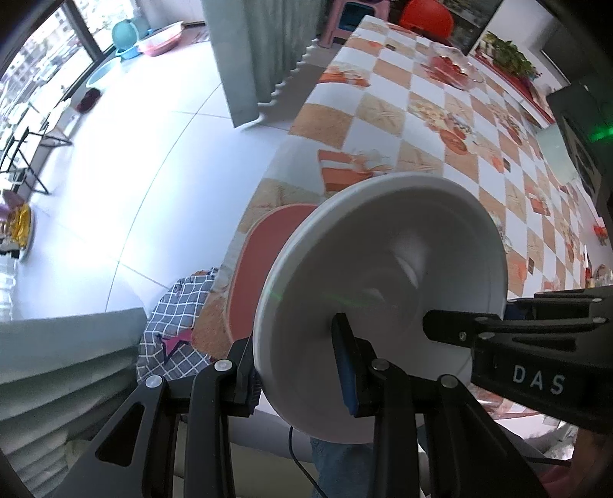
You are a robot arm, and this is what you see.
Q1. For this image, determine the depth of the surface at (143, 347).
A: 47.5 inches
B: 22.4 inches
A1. B

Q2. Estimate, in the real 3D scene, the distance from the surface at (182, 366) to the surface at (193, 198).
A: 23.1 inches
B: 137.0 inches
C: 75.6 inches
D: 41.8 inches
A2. A

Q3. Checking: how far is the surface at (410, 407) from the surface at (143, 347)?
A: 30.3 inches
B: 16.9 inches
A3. A

